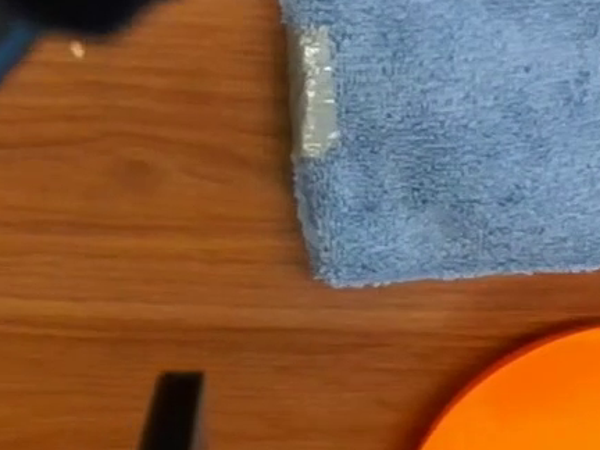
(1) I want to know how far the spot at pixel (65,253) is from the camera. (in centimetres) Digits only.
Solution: 40.6
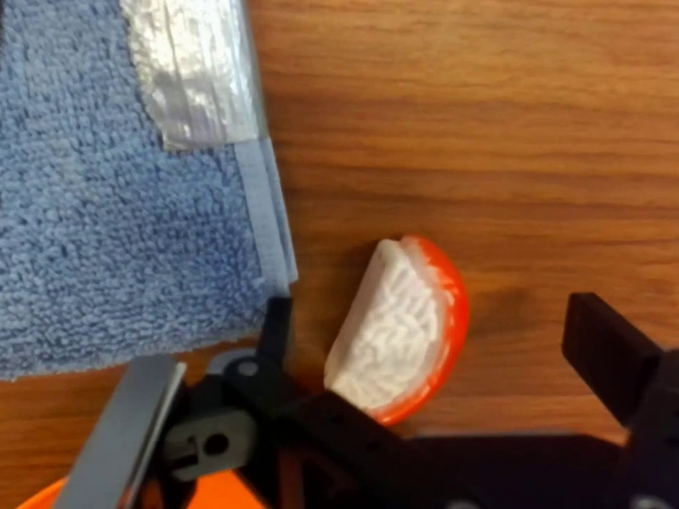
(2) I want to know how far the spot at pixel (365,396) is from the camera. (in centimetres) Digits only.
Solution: 16.3
